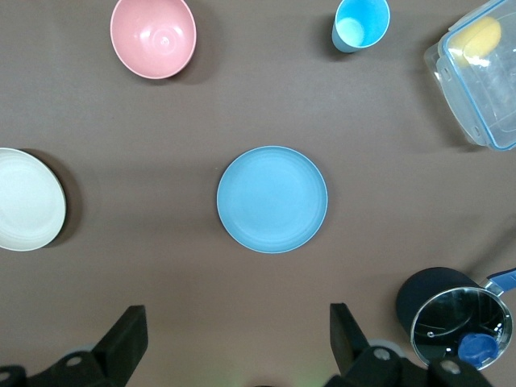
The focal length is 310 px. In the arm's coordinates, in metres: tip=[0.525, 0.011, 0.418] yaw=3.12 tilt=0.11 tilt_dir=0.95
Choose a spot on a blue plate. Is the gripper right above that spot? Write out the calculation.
Blue plate: pixel (272, 193)
Spot straight below the gripper: (266, 179)
Error right in the picture ≈ 0.012 m
Error up in the picture ≈ -0.027 m
Picture right, in the arm's axes = (cos(yaw), sin(yaw)) = (cos(3.12), sin(3.12)) = (-1.000, 0.022)
Picture up, in the arm's axes = (-sin(yaw), cos(yaw)) = (-0.022, -1.000)
Move = error right * picture right + error up * picture up = 0.012 * (-1.000, 0.022) + (-0.027) * (-0.022, -1.000) = (-0.011, 0.027) m
New position = tip + move = (0.525, 0.011) + (-0.011, 0.027) = (0.514, 0.038) m
Length of the move = sqrt((-0.011)^2 + 0.027^2) = 0.029 m
Lined up (within 0.02 m)? 0.029 >= 0.02, so no
